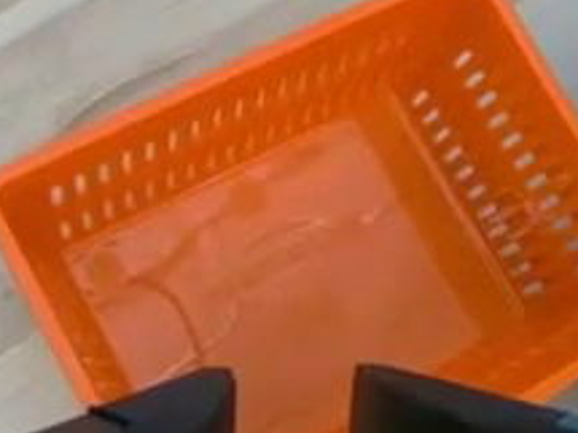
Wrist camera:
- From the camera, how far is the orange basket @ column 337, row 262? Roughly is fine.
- Roughly 29 cm.
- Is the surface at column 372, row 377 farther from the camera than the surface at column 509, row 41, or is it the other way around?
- The surface at column 509, row 41 is the more distant one.
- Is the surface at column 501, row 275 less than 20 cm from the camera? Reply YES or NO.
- NO
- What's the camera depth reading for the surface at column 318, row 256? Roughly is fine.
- Somewhere near 29 cm.
